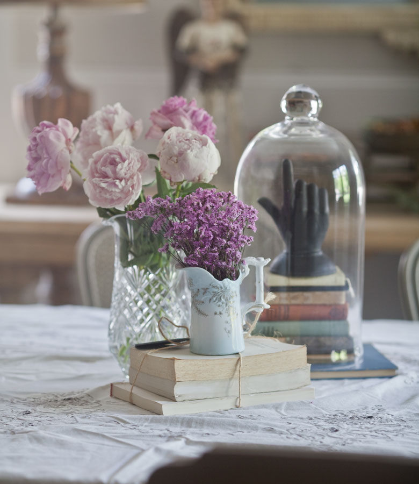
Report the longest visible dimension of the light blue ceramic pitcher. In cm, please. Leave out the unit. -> 13
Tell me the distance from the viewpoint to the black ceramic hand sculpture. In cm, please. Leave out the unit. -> 135
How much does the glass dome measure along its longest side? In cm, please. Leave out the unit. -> 39
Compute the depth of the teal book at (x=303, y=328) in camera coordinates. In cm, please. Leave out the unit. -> 134
